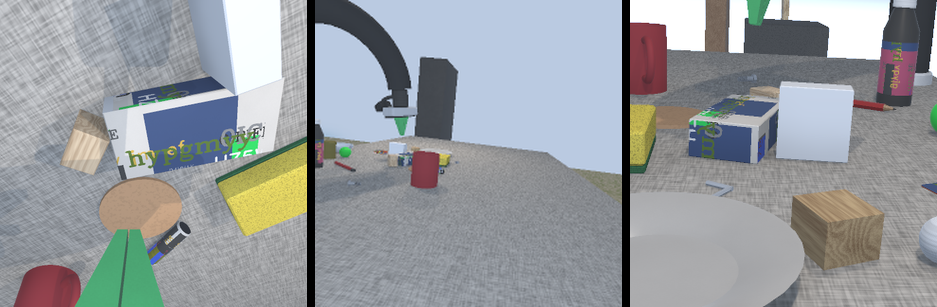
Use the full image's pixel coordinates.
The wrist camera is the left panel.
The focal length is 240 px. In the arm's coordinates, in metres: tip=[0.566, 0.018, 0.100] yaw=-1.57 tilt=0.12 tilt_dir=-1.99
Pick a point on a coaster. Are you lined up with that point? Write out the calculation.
Coaster: at (141, 206)
Where the gripper would land: (125, 156)
Offset right in the picture ~ 0.013 m
Offset up in the picture ~ -0.085 m
Picture right, in the arm's axes = (cos(yaw), sin(yaw)) = (cos(-1.57), sin(-1.57)) = (0.001, -1.000)
Picture up, in the arm's axes = (-sin(yaw), cos(yaw)) = (1.000, 0.001)
Move = offset right * picture right + offset up * picture up = 0.013 * (0.001, -1.000) + (-0.085) * (1.000, 0.001) = (-0.085, -0.013) m
New position = tip + move = (0.566, 0.018) + (-0.085, -0.013) = (0.481, 0.005) m
Length of the move = sqrt((-0.085)**2 + (-0.013)**2) = 0.086 m
Lined up (within 0.02 m)? 0.086 >= 0.02, so no
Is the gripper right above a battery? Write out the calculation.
Battery: at (168, 242)
Where the gripper would land: (125, 156)
Offset right in the picture ~ 0.043 m
Offset up in the picture ~ -0.134 m
Picture right, in the arm's axes = (cos(yaw), sin(yaw)) = (cos(-1.57), sin(-1.57)) = (0.001, -1.000)
Picture up, in the arm's axes = (-sin(yaw), cos(yaw)) = (1.000, 0.001)
Move = offset right * picture right + offset up * picture up = 0.043 * (0.001, -1.000) + (-0.134) * (1.000, 0.001) = (-0.134, -0.043) m
New position = tip + move = (0.566, 0.018) + (-0.134, -0.043) = (0.432, -0.025) m
Length of the move = sqrt((-0.134)**2 + (-0.043)**2) = 0.141 m
Lined up (within 0.02 m)? 0.141 >= 0.02, so no
